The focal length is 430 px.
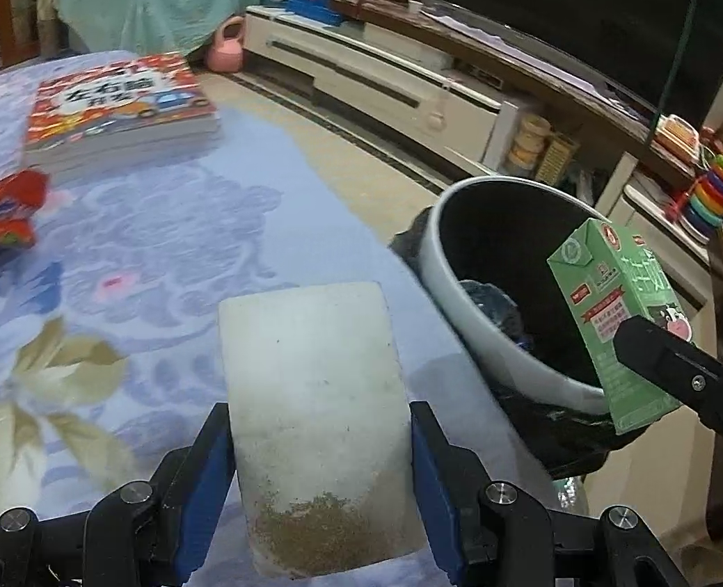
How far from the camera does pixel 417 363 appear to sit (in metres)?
0.21

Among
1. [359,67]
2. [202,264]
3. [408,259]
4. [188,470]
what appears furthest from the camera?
[359,67]

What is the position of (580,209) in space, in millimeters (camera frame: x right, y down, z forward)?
(188, -71, 329)

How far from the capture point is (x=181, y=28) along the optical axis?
1371 millimetres

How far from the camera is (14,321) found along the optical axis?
173 millimetres

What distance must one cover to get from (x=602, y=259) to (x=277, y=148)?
0.875 feet

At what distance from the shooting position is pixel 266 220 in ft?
0.86

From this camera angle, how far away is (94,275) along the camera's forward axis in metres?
0.21

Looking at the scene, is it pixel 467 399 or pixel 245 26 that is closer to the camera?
pixel 467 399

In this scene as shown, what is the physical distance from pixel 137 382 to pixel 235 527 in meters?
0.08

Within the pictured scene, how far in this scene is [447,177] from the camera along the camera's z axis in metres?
1.32

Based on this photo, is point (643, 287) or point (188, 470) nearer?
point (188, 470)

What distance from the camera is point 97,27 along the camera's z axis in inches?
51.67

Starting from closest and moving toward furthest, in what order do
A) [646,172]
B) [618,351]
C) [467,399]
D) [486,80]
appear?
1. [618,351]
2. [467,399]
3. [646,172]
4. [486,80]

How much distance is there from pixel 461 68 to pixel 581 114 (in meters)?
0.43

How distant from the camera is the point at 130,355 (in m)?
0.18

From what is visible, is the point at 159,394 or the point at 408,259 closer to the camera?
the point at 159,394

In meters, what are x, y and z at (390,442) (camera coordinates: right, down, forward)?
(0.008, 0.038, 0.105)

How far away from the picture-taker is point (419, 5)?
46.44 inches

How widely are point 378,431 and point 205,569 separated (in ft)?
0.31

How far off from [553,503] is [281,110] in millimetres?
1561

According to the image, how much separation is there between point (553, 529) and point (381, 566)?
0.332 ft

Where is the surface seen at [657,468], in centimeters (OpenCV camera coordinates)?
(58.0, 32.5, 63.2)
